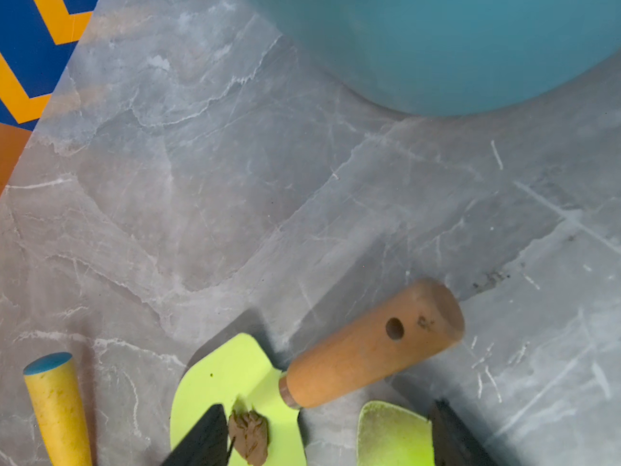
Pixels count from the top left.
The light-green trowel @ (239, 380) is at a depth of 0.17 meters.
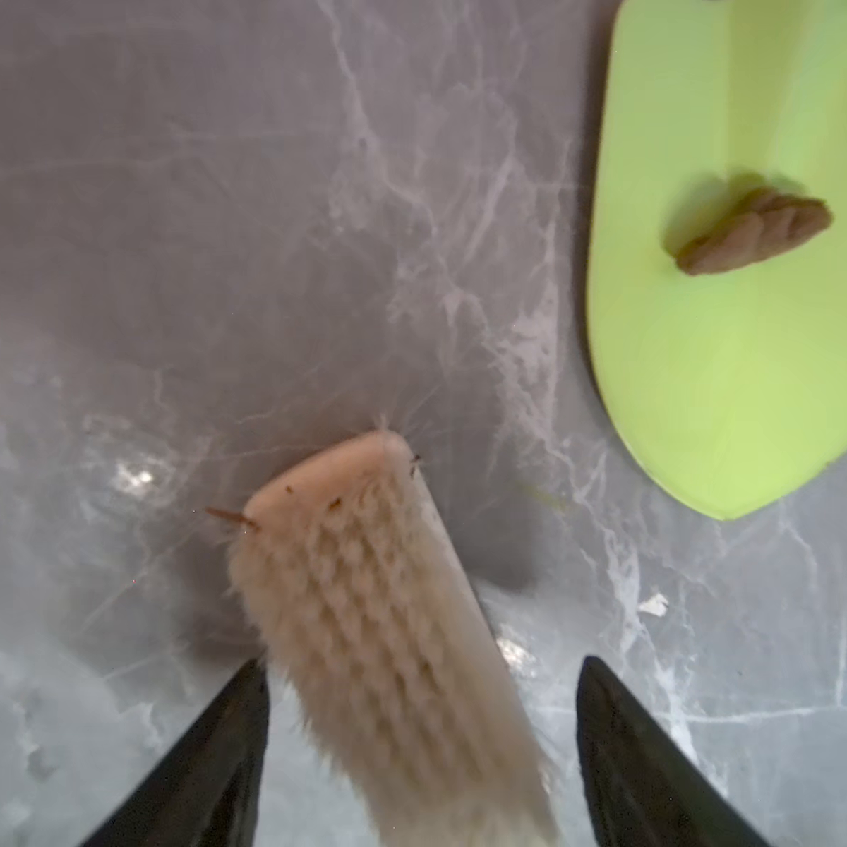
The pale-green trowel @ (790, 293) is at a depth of 0.10 meters.
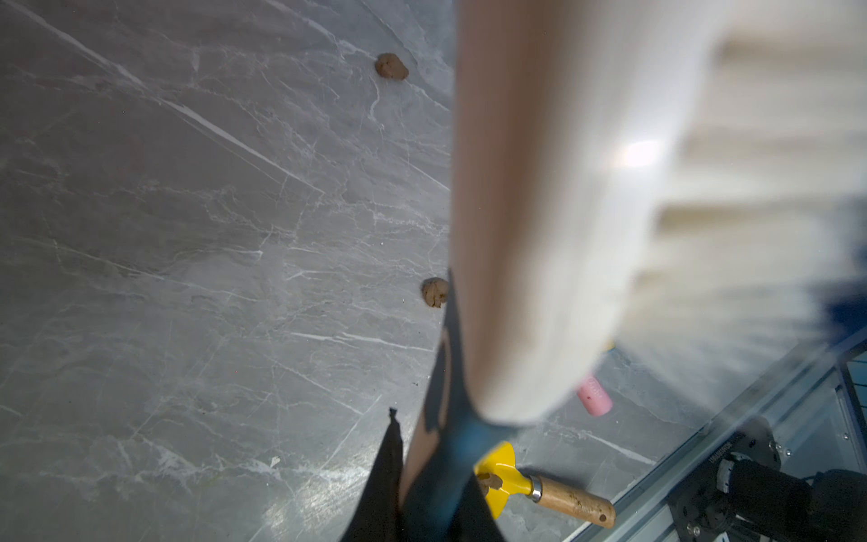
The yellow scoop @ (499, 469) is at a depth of 0.29 meters.
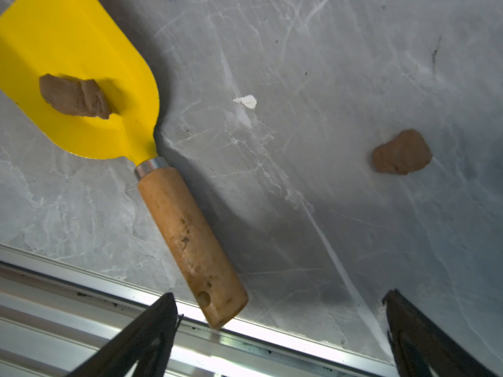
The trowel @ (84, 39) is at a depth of 0.12 meters.
